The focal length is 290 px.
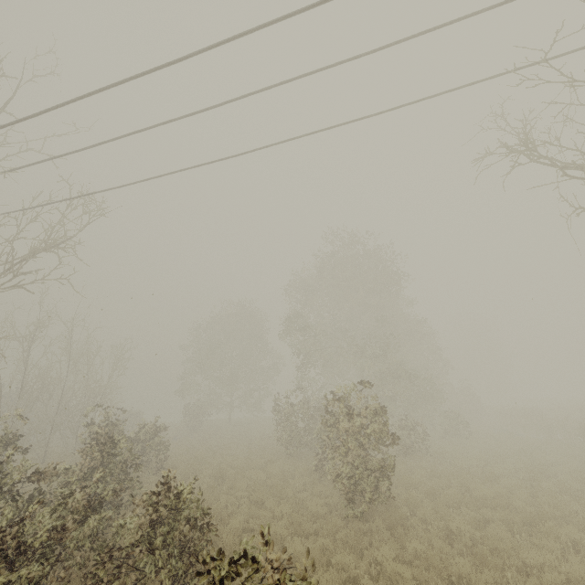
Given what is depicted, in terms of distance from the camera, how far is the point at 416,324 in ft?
90.1

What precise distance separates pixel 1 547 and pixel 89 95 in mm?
8878

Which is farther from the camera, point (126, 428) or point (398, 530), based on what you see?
point (126, 428)

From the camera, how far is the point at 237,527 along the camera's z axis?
8641 millimetres

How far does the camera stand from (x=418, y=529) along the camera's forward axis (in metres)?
8.39

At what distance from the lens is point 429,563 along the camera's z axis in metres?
7.08

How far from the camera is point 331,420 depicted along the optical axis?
10.9m

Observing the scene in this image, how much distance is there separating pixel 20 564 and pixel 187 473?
404 inches

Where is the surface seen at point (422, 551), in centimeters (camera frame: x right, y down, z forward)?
(331, 658, 742)

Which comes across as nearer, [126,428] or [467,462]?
[467,462]

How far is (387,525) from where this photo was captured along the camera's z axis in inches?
340

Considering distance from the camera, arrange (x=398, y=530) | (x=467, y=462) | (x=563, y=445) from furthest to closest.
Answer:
(x=563, y=445)
(x=467, y=462)
(x=398, y=530)

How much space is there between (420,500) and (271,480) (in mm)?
6034

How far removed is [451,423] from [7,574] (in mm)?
26437

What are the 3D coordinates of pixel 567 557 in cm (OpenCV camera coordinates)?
(672, 648, 716)

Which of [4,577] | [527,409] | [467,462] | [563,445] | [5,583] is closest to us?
[4,577]

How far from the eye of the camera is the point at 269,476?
13.9 m

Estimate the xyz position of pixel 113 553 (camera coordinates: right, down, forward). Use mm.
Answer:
(-3329, 4862, 5449)

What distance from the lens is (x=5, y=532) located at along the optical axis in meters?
5.02

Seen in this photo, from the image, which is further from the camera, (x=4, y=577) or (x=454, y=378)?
(x=454, y=378)
